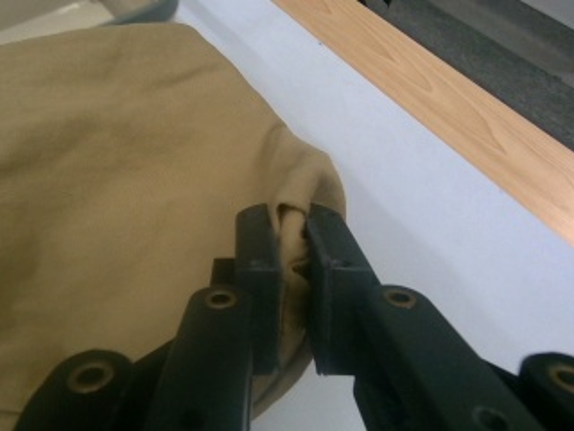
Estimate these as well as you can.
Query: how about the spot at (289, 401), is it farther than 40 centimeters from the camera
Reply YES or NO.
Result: NO
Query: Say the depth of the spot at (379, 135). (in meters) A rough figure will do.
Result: 0.31 meters
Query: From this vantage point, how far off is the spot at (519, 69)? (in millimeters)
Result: 1383 millimeters
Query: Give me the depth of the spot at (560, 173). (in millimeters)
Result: 326 millimeters
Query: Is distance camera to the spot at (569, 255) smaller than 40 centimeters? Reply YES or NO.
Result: YES
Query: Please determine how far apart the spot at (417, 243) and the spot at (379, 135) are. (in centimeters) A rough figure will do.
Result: 9 centimeters
